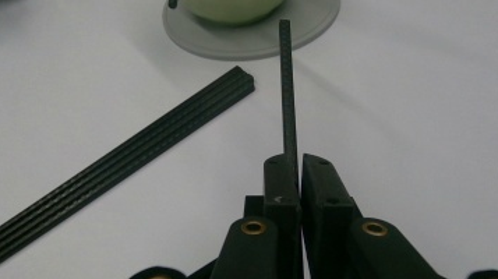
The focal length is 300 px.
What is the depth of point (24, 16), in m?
0.302
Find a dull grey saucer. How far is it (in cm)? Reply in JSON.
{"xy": [214, 41], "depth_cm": 24.4}
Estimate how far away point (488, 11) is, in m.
0.243
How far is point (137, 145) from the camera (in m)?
0.193
